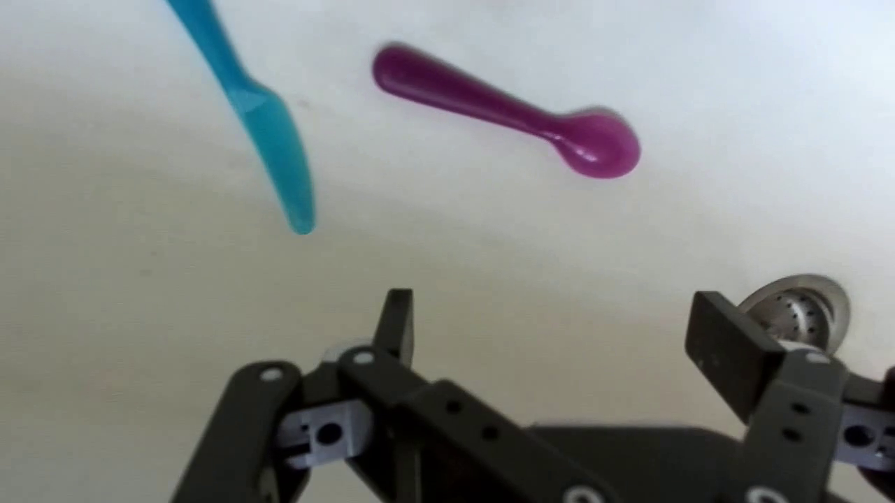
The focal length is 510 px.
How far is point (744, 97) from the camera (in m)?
0.289
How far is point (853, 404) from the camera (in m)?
0.109
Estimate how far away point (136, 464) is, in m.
0.322
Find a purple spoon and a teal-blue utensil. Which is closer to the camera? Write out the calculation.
Purple spoon: at (591, 137), depth ≈ 28.4 cm
Teal-blue utensil: at (259, 107), depth ≈ 25.7 cm
Compare the depths: 25.7 < 28.4
Closer to the camera: teal-blue utensil
